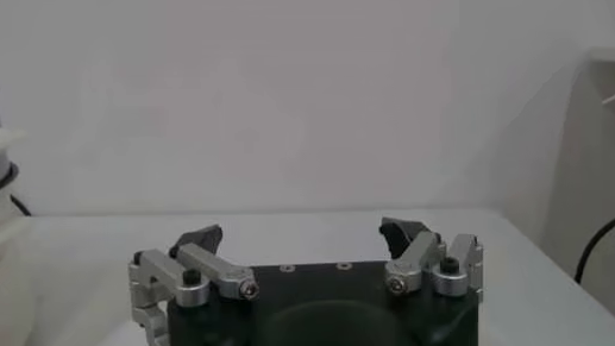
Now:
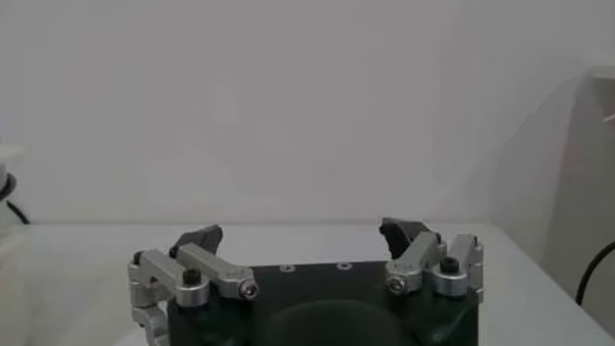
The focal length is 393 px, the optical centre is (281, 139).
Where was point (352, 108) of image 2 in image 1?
[351, 95]
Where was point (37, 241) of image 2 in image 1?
[39, 233]
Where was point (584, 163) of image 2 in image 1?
[583, 146]
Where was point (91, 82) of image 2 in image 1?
[89, 73]
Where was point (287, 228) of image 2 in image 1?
[288, 216]
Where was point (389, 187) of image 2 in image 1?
[389, 173]
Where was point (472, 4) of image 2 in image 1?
out of view
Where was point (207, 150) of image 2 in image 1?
[207, 139]
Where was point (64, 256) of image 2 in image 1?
[67, 246]
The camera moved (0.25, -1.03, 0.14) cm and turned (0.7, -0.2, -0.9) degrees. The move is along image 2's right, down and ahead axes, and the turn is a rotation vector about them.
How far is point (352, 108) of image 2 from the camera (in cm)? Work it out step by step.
Match in image 1: (351, 95)
Lens distortion: small
With the camera's turn undone = (351, 95) rotated by (-0.7, 0.2, 0.9) degrees = (353, 101)
Parallax in y = 101 - 108 = -7 px, too small to triangulate
Depth: about 54.8 cm
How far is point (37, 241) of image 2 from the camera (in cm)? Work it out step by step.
Match in image 1: (39, 233)
Lens distortion: small
With the camera's turn undone = (39, 233) rotated by (-0.7, 0.2, 0.9) degrees = (39, 234)
Parallax in y = 234 - 241 = -7 px, too small to triangulate
Depth: about 56.9 cm
